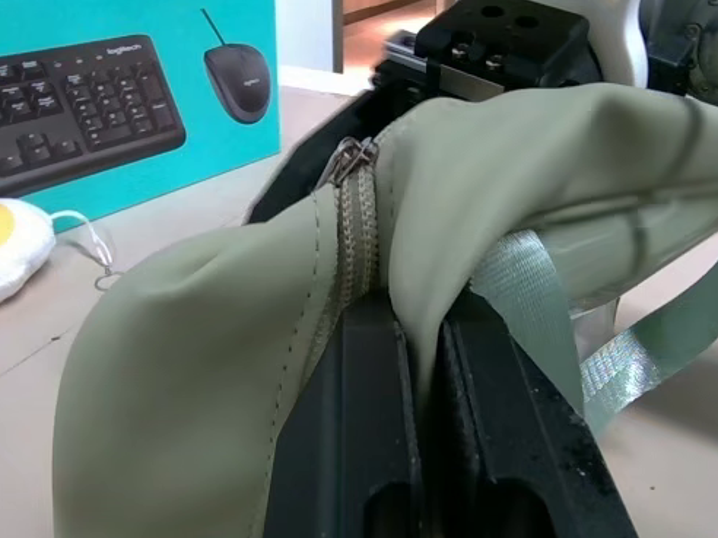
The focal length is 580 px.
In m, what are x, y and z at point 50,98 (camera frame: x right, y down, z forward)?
(-0.197, -0.109, 0.364)

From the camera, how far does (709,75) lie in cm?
20.5

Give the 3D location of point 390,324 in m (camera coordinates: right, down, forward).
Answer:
(0.004, 0.008, 0.081)

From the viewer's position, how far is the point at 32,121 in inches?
14.17

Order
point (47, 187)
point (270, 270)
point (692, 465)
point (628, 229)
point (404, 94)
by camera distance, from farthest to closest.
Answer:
point (47, 187) → point (692, 465) → point (404, 94) → point (628, 229) → point (270, 270)

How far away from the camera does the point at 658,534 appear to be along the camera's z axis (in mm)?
211

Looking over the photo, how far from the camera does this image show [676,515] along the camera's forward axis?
0.713 ft

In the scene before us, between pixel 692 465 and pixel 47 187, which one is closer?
pixel 692 465

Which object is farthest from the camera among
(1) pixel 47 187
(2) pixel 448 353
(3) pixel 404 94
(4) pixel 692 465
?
(1) pixel 47 187

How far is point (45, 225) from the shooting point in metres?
0.349

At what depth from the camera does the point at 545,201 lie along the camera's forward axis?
0.099 m

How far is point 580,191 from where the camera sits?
10.5 cm

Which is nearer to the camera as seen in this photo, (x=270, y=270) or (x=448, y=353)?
(x=448, y=353)

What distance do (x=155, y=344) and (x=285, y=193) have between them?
0.067 meters

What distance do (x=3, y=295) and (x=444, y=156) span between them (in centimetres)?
31.2

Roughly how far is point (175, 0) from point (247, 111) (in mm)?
103

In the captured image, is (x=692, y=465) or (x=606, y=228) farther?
(x=692, y=465)

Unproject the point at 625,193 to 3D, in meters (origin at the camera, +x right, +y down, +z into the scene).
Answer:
(0.051, -0.015, 0.110)

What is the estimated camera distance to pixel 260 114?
49.5 cm

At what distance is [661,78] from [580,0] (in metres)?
0.054

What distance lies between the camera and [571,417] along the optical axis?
6.5 centimetres

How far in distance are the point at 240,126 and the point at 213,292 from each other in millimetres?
416

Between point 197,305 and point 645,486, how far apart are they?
0.212 m
